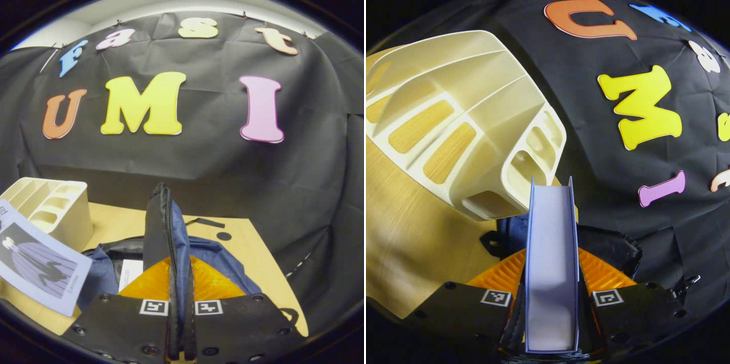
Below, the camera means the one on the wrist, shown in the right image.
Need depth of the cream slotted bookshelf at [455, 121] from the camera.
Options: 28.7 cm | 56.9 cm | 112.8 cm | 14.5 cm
28.7 cm
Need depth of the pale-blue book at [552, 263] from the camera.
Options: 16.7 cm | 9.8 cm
9.8 cm
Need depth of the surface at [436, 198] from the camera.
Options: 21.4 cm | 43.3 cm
21.4 cm
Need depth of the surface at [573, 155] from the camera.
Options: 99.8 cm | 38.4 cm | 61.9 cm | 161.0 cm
61.9 cm
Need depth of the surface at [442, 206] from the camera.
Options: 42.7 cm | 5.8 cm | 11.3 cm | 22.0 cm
22.0 cm
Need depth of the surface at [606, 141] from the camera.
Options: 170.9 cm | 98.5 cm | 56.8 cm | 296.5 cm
56.8 cm
